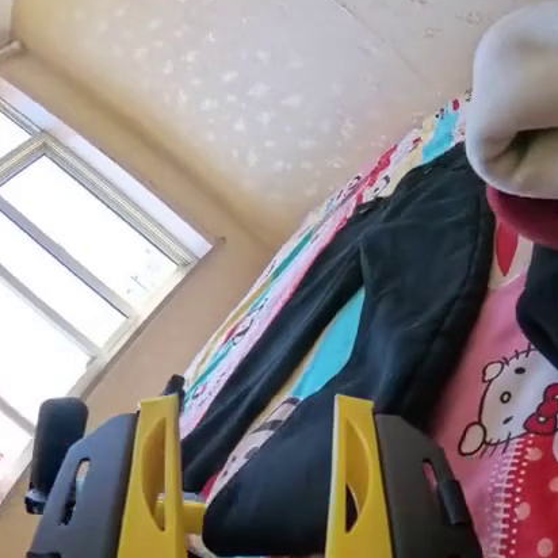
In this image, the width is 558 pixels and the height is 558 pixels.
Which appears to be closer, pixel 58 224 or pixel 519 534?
pixel 519 534

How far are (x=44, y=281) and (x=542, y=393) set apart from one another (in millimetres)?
2832

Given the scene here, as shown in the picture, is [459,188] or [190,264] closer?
[459,188]

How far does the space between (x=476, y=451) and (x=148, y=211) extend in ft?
10.04

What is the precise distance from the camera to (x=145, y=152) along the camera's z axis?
2.98 m

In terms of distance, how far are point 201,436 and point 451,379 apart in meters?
0.47

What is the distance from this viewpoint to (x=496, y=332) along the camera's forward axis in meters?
0.34

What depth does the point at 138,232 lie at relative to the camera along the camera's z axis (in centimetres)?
294.8

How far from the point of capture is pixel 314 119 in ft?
7.66

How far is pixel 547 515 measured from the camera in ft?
0.51

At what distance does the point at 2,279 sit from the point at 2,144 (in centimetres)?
135.0

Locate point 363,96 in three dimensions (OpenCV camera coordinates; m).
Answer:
(0.477, -1.060, 2.096)

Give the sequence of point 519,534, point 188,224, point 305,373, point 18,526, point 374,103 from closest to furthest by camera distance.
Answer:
1. point 519,534
2. point 305,373
3. point 18,526
4. point 374,103
5. point 188,224

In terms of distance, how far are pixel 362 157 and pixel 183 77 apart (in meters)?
1.34

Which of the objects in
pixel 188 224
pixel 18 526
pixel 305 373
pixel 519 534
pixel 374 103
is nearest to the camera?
pixel 519 534

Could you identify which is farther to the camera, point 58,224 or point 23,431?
point 58,224

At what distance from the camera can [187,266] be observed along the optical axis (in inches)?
113.92

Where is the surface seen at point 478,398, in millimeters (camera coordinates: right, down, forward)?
(168, 88, 278)

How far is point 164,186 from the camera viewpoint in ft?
9.57

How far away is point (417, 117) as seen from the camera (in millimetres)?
1992

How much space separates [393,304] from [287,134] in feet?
7.15

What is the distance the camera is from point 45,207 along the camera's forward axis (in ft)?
8.73

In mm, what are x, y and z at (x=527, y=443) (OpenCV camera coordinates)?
(172, 96, 207)
